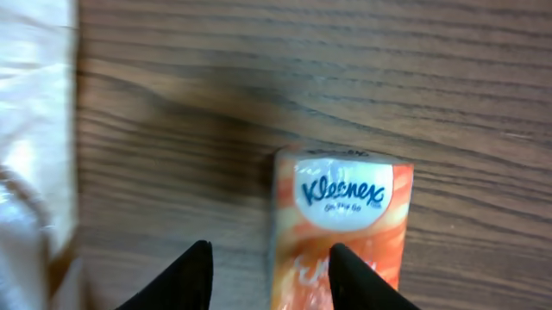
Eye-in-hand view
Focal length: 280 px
Q: I'm wondering how far point <198, 181> is from point <525, 158>. Report lengths in millimeters.
A: 155 mm
Q: What's the camera's distance to point <198, 181>? Report lengths in millimeters.
A: 125 mm
Q: Depth reading at point <223, 16>? Report lengths in millimeters.
A: 117 mm
Q: Could you estimate how far point <522, 216> is from the camera? Report lengths in millimeters.
A: 136 mm
Q: Estimate how far from the lens point <260, 289> is. Report lengths in millimeters.
A: 133 mm
